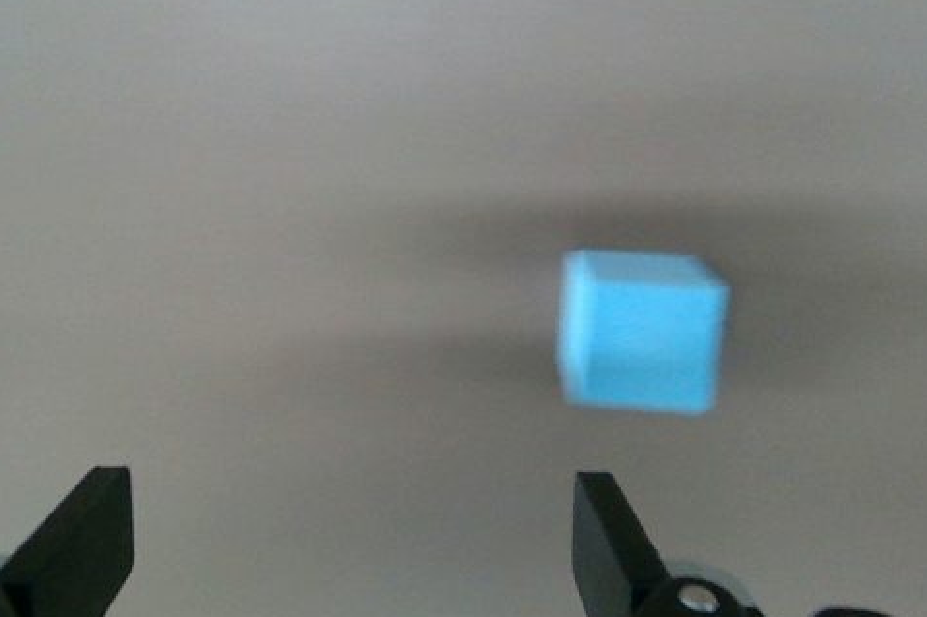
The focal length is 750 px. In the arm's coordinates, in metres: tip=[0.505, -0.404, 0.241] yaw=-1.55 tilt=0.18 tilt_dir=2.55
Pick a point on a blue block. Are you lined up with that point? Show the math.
Blue block: pixel (639, 314)
Spot straight below the gripper: (430, 213)
Gap right in the image ≈ 0.094 m
Gap up in the image ≈ -0.022 m
Image right, in the arm's axes = (cos(yaw), sin(yaw)) = (cos(-1.55), sin(-1.55)) = (0.021, -1.000)
Image up, in the arm's axes = (-sin(yaw), cos(yaw)) = (1.000, 0.021)
Move = gap right · image right + gap up · image up = 0.094 · (0.021, -1.000) + (-0.022) · (1.000, 0.021) = (-0.020, -0.094) m
Target = tip + move = (0.505, -0.404) + (-0.020, -0.094) = (0.485, -0.498) m
Distance to move = √((-0.020)² + (-0.094)²) = 0.096 m
Lined up (within 0.02 m)? 0.096 ≥ 0.02, so no
